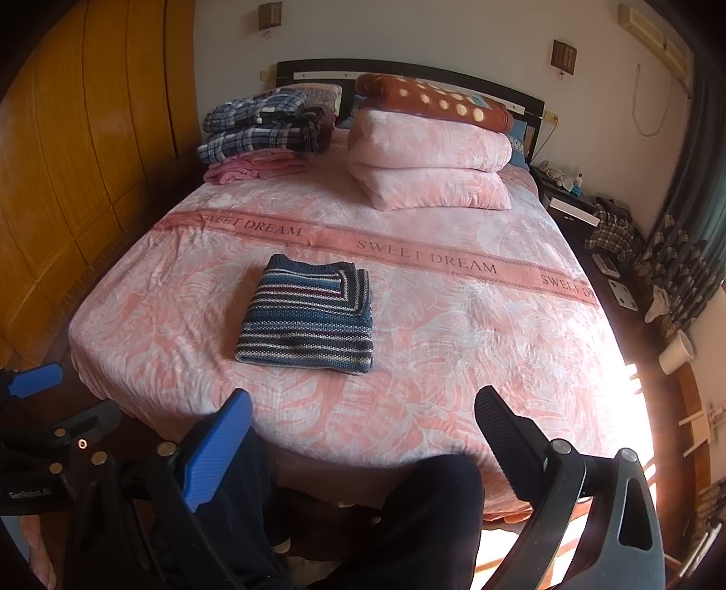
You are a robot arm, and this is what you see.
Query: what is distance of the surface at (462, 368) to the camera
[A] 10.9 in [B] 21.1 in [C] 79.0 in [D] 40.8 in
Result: [B]
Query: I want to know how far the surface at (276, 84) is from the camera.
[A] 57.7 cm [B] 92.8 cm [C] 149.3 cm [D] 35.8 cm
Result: [C]
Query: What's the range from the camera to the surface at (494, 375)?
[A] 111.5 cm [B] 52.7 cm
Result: [B]
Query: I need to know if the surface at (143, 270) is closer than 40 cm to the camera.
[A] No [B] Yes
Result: [A]
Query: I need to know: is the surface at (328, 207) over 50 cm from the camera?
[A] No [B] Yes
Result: [B]
